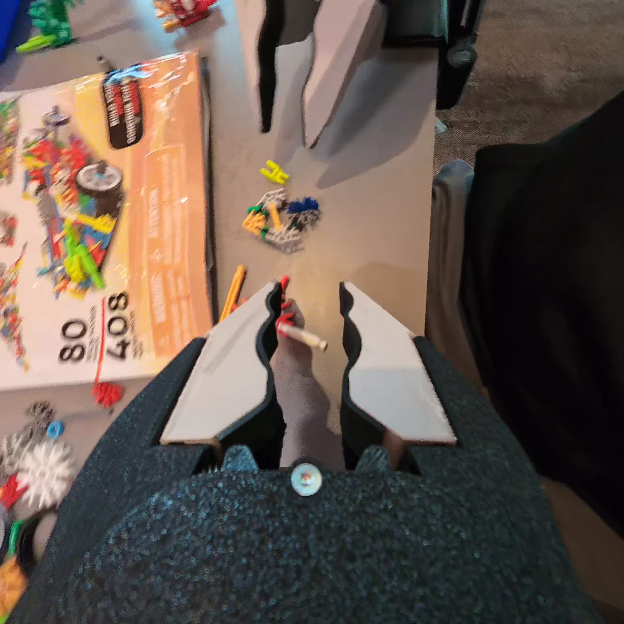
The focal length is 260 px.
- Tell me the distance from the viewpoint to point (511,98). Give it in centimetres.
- From the lens, point (511,98) is about 91.8 centimetres away.
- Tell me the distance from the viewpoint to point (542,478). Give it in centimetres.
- From the lens, point (542,478) is about 22.0 centimetres away.
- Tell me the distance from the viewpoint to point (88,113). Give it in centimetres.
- From the lens, point (88,113) is about 20.1 centimetres away.
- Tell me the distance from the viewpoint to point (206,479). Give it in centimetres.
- From the lens, point (206,479) is about 5.1 centimetres away.
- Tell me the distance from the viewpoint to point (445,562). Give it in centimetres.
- From the lens, point (445,562) is about 4.1 centimetres away.
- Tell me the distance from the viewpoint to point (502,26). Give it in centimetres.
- From the lens, point (502,26) is about 95.9 centimetres away.
